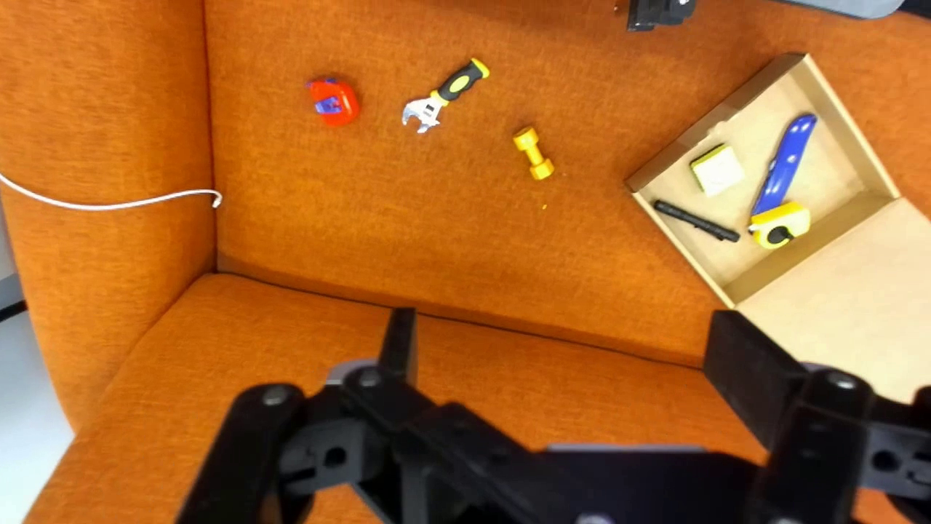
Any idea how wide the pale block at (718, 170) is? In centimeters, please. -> 5.6 centimeters
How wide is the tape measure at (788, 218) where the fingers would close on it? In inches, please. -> 2.0 inches
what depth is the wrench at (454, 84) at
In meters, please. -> 0.703 meters
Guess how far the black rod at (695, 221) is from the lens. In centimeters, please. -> 74.7 centimeters
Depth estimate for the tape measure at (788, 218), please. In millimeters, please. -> 718 millimeters
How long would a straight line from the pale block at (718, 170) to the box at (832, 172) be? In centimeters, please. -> 16.3 centimeters
